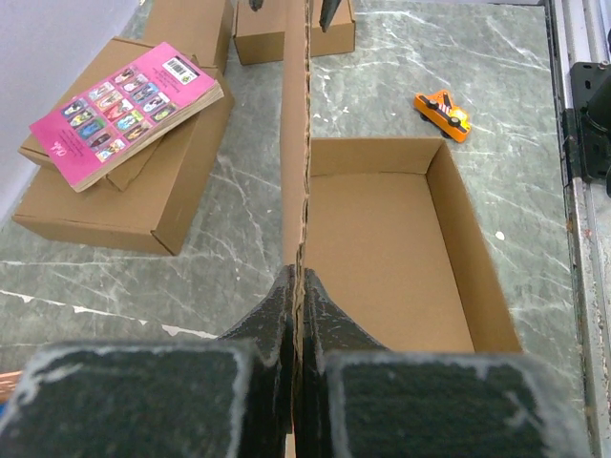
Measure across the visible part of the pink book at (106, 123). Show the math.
Physical span ≈ 19.6 cm
Edges: (53, 160), (194, 65)
Span in the image = √((194 − 53)² + (160 − 65)²) = 170 px
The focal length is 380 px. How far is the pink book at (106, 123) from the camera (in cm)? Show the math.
Distance from the camera = focal length × physical span / span in the image = 380 × 19.6 / 170 = 43.8 cm
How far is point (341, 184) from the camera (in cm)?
46.1
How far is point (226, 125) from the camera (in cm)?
54.0
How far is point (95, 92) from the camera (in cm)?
45.1
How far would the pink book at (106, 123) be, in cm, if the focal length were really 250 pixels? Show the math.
Distance from the camera = focal length × physical span / span in the image = 250 × 19.6 / 170 = 28.8 cm
